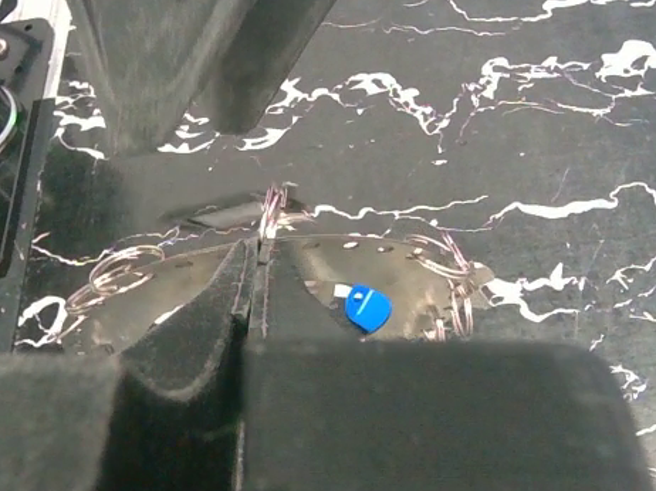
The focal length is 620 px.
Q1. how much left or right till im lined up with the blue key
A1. 4.5 centimetres right

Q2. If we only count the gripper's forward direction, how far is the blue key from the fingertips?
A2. Approximately 6.2 centimetres

